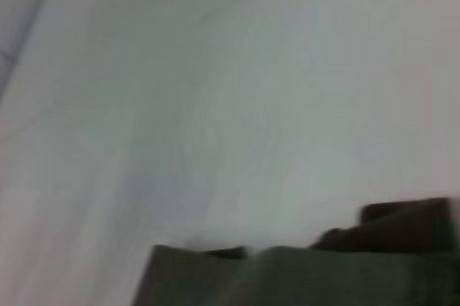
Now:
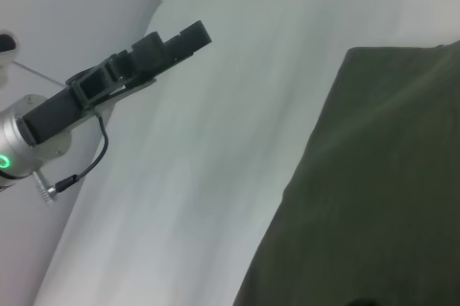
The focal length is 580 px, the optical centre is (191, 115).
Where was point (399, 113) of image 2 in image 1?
out of view
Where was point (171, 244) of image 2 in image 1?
out of view
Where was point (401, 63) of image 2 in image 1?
[210, 274]
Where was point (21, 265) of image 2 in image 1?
out of view
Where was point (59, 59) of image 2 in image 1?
out of view
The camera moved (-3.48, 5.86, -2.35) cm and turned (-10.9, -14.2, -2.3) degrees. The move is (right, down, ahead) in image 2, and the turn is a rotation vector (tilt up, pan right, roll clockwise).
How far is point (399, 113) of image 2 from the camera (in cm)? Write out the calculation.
Same point in image 1: out of view, so can't triangulate
Depth ≈ 29.9 cm
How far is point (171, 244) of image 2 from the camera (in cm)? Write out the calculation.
Same point in image 1: out of view, so can't triangulate
Depth ≈ 59.2 cm
